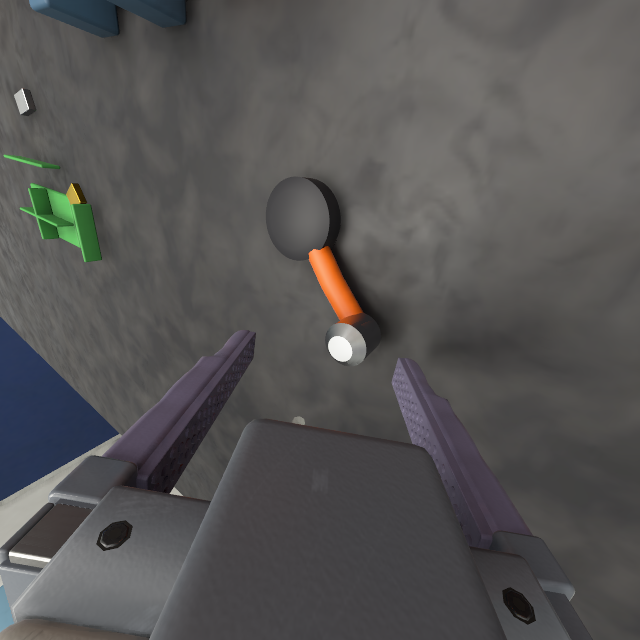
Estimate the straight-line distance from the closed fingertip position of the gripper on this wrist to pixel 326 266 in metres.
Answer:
0.059

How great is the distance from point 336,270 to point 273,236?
0.170 ft

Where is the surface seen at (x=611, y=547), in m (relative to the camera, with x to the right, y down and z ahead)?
(0.162, 0.126, 0.162)

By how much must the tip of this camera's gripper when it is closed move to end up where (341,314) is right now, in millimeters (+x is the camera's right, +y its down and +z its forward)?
(11, -25, 20)

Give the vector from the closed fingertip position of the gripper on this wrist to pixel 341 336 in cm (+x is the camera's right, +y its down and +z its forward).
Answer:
(1.0, -1.2, 0.0)

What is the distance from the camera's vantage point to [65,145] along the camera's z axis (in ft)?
1.170

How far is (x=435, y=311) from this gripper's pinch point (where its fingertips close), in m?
0.072

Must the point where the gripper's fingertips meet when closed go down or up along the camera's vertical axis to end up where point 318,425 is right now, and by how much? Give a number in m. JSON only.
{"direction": "down", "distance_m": 0.074}

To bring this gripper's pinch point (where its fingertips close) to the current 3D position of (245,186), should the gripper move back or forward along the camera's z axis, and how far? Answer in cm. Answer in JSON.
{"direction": "forward", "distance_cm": 5.6}

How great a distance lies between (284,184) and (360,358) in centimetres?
11.9

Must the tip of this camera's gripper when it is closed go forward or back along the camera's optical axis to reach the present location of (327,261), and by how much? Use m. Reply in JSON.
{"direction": "forward", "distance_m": 0.019}

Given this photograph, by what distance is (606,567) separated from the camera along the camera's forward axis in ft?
0.547

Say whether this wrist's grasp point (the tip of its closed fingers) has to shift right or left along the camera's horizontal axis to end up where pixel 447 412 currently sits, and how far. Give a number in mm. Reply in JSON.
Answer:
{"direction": "right", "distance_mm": 49}

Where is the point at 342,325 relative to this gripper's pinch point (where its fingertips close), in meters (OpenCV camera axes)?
(0.010, -0.018, 0.003)

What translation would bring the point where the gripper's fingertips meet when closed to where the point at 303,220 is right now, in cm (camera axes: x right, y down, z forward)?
(-1.3, -8.4, 1.5)

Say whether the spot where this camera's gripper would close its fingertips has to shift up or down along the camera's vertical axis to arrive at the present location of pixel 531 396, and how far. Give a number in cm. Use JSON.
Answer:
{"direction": "down", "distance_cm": 2.1}

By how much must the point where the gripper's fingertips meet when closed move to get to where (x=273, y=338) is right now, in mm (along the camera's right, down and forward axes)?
(-44, -5, 93)

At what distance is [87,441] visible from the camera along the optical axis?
3.061 meters

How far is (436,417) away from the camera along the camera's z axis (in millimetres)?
113
